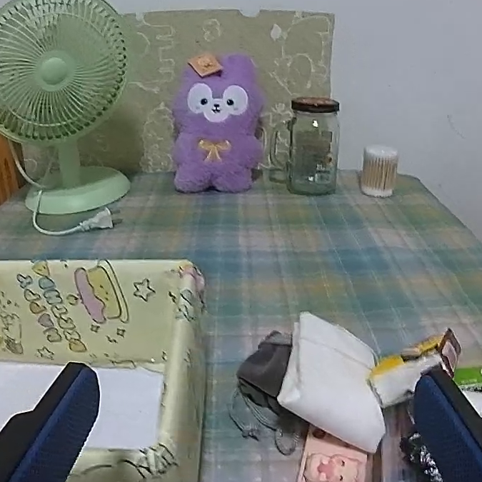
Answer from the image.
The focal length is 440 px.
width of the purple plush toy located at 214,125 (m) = 0.13
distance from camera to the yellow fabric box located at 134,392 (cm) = 29
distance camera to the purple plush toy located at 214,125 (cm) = 63
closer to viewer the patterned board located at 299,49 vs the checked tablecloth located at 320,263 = checked tablecloth
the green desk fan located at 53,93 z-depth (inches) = 19
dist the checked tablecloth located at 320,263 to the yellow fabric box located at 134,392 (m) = 0.26
